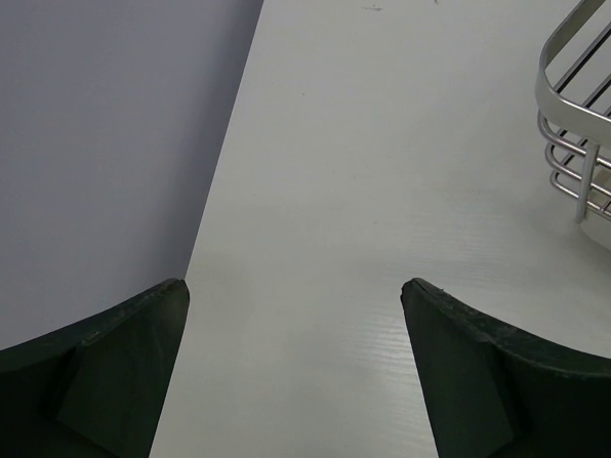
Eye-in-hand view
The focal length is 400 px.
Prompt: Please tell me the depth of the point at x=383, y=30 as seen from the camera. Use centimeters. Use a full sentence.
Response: In camera coordinates, the point at x=383, y=30 has a depth of 35.3 centimeters.

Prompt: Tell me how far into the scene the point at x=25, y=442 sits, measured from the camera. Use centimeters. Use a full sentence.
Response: The point at x=25, y=442 sits 6.6 centimeters from the camera.

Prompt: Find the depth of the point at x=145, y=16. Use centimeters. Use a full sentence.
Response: Seen from the camera, the point at x=145, y=16 lies at a depth of 33.2 centimeters.

